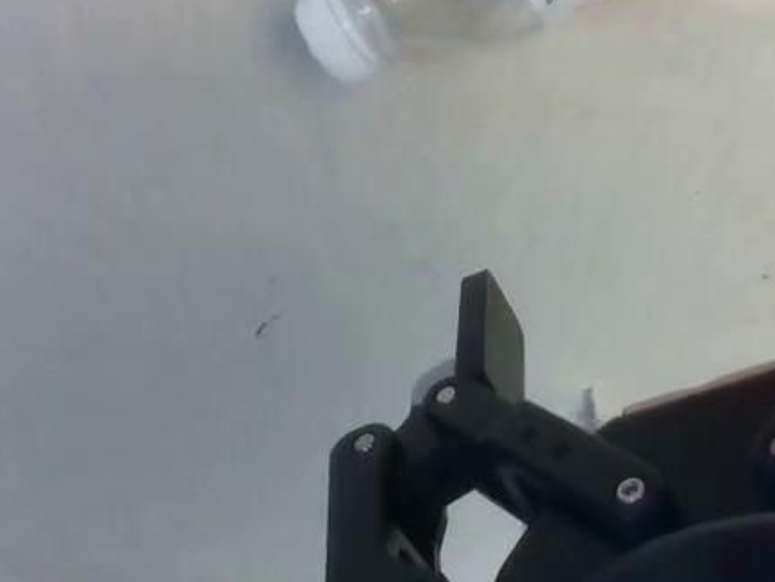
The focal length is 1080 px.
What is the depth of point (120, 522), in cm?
56.2
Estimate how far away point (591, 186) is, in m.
0.453
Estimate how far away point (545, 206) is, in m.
0.457
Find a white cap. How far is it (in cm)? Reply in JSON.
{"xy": [343, 50], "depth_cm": 35.7}
